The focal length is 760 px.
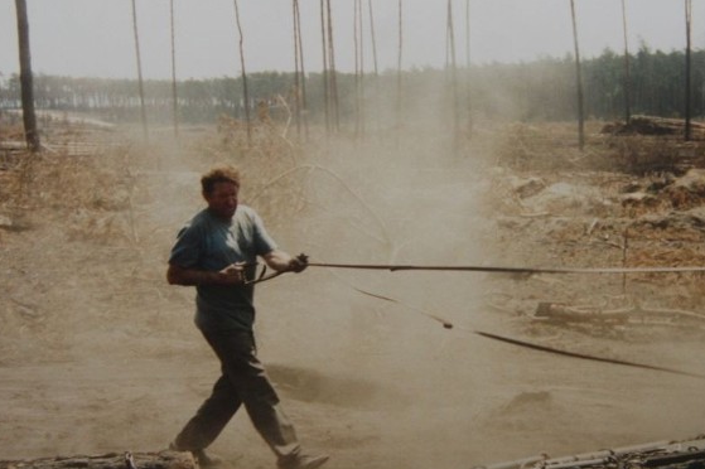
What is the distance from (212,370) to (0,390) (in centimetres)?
190

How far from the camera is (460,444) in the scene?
5463 millimetres

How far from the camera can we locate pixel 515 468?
12.1 feet

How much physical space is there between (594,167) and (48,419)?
715 inches

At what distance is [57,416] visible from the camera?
256 inches

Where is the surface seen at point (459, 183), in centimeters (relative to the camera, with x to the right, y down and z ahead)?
(251, -119, 1757)

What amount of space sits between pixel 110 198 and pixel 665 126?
29.0 metres

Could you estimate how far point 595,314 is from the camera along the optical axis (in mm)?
8479

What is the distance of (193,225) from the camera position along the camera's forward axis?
486 cm

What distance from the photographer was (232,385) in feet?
16.3

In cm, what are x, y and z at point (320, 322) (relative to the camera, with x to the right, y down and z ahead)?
(-38, 108, 932)

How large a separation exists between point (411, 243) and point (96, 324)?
14.9 ft

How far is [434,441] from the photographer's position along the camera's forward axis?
5.57 metres

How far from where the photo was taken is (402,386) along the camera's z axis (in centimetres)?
713

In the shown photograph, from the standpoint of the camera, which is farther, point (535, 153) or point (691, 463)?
point (535, 153)

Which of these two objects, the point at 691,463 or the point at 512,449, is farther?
the point at 512,449

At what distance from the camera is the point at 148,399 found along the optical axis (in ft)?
22.5

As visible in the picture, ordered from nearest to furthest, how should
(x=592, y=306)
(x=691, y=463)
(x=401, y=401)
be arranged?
1. (x=691, y=463)
2. (x=401, y=401)
3. (x=592, y=306)

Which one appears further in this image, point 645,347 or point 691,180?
point 691,180

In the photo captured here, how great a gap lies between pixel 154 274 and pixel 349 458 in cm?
650

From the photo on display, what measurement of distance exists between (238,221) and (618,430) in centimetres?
321

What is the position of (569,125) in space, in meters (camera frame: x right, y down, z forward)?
(13.26, -6.68, 45.57)

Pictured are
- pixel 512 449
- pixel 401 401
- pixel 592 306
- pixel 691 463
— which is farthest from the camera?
pixel 592 306
